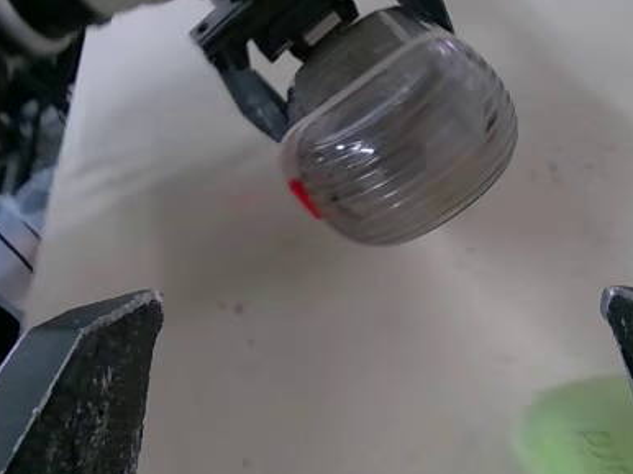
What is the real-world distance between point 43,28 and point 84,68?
20.9 cm

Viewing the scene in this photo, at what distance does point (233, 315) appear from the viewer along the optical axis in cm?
28.4

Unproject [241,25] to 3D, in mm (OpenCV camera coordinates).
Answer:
(-31, -88, 270)

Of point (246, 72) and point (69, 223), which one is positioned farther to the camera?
point (69, 223)

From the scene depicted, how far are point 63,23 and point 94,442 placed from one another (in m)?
0.370

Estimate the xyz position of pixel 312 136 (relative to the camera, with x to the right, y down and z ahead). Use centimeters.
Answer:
(-0.1, -3.0, 19.2)

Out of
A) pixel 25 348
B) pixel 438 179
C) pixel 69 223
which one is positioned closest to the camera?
pixel 25 348

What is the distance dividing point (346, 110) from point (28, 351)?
0.134 meters

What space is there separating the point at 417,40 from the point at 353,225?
0.192 feet

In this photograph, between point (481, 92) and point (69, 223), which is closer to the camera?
point (481, 92)

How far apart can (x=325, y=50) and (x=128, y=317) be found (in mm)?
174

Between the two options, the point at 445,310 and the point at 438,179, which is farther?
the point at 445,310

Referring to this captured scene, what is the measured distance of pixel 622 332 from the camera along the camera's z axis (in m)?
0.096

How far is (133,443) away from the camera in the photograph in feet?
0.283

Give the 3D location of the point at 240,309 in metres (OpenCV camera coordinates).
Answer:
(-0.034, 0.032, 0.286)

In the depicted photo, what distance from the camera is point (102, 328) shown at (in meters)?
0.078

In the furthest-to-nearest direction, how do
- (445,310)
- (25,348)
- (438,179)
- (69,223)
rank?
(69,223) → (445,310) → (438,179) → (25,348)

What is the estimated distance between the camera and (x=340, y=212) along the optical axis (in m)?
0.194

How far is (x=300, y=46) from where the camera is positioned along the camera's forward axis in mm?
286

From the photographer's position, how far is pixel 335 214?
0.196 metres

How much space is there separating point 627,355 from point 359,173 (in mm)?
104

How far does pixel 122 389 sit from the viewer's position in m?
0.082

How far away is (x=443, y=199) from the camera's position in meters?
0.186
